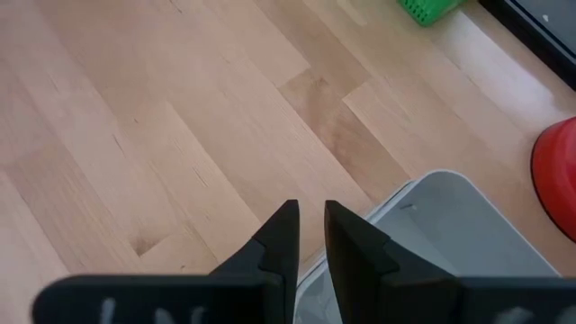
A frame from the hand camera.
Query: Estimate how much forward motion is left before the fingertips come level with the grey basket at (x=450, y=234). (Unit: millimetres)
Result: approx. 99 millimetres
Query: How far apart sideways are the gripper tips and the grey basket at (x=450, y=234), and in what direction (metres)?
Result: right by 0.117 metres
